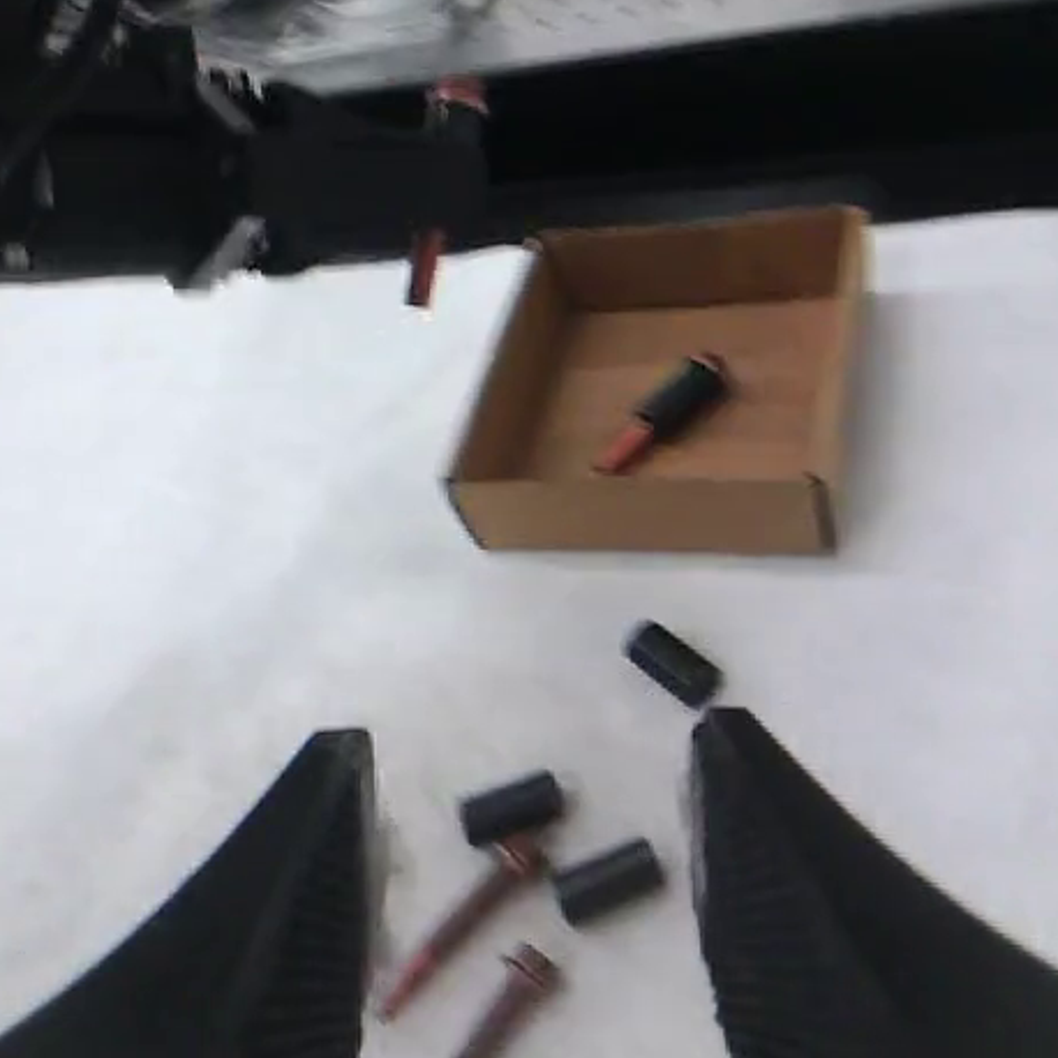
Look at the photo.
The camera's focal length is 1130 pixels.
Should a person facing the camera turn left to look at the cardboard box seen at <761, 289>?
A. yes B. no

A.

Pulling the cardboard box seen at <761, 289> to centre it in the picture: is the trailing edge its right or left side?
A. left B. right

B.

